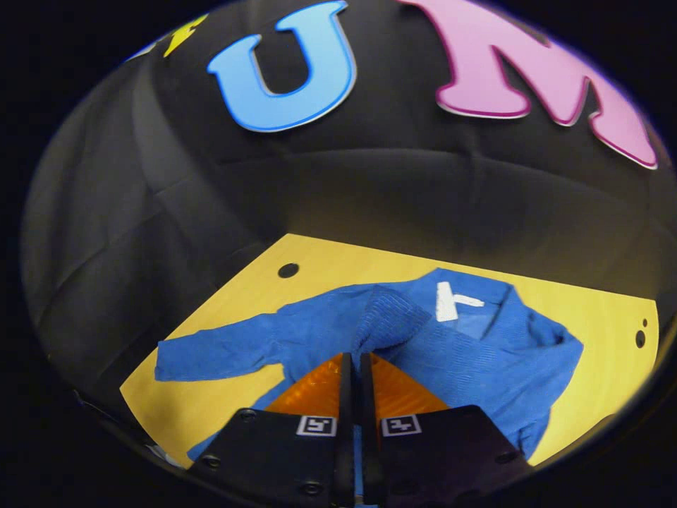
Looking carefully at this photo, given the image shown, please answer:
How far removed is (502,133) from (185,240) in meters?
0.863

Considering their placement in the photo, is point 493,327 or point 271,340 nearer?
point 493,327

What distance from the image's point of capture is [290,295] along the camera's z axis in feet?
1.498

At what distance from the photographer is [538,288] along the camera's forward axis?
0.305 meters

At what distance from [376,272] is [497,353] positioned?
299 mm

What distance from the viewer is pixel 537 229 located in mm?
261

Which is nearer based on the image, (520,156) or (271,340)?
(520,156)

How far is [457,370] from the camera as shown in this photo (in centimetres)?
22.7

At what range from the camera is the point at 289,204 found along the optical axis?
53.6cm

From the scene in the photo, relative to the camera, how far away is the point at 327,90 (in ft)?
0.852

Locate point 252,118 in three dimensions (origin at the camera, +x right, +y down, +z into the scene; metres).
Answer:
(-0.171, -0.301, 0.341)

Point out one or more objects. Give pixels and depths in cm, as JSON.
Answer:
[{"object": "blue jacket", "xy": [500, 360], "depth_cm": 22.0}, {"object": "yellow table", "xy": [246, 289], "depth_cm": 50.5}]

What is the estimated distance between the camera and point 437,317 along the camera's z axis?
32.6 centimetres

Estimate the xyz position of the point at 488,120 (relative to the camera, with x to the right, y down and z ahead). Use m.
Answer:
(0.193, -0.203, 0.193)

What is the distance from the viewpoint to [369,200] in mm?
417

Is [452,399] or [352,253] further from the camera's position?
[352,253]

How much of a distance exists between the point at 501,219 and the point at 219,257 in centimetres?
81.4

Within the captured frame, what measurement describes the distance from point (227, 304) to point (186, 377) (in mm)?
225
